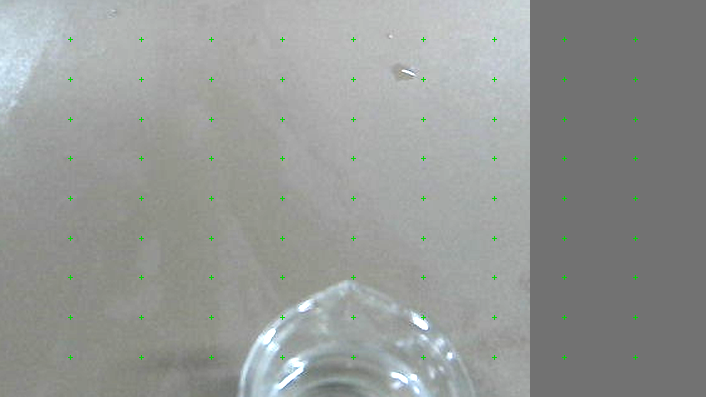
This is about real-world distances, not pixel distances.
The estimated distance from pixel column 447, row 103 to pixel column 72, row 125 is 0.172 meters.
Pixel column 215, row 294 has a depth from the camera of 0.210 meters.
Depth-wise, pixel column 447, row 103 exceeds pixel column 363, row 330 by 0.082 meters.
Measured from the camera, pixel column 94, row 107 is 0.269 meters away.
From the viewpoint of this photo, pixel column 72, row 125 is 0.263 meters away.
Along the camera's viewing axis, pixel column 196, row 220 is 0.230 meters out.
